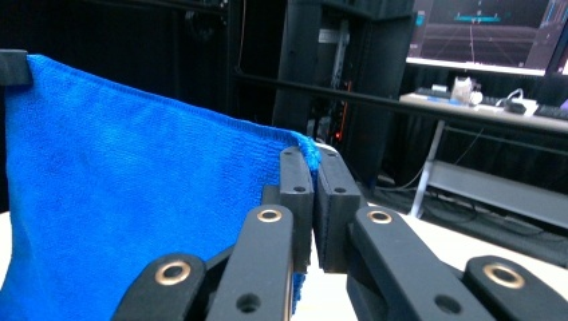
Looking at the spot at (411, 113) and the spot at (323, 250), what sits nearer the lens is the spot at (323, 250).
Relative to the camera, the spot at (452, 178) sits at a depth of one hundred fifty-five centimetres.
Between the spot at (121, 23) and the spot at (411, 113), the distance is one hundred eighteen centimetres.
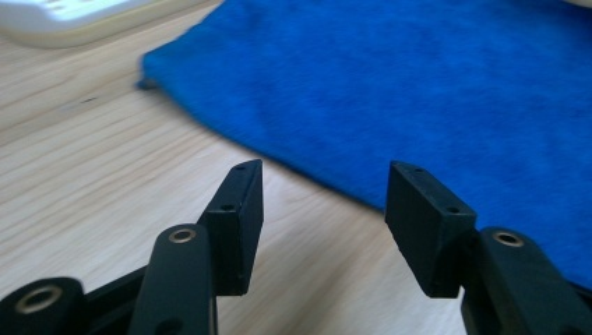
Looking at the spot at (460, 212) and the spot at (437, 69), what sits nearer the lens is the spot at (460, 212).
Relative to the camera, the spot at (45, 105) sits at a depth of fifteen centimetres.
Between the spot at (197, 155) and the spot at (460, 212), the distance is twelve centimetres.
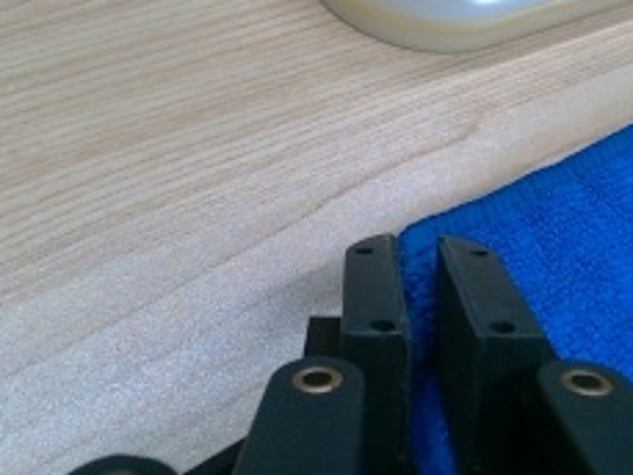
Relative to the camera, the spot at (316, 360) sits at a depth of seven centimetres.
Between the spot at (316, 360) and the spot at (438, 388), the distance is three centimetres.
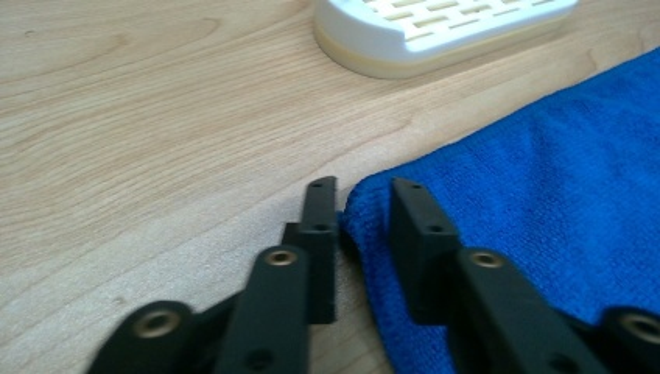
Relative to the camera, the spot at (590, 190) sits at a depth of fourteen centimetres.
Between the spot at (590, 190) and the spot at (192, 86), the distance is seventeen centimetres.
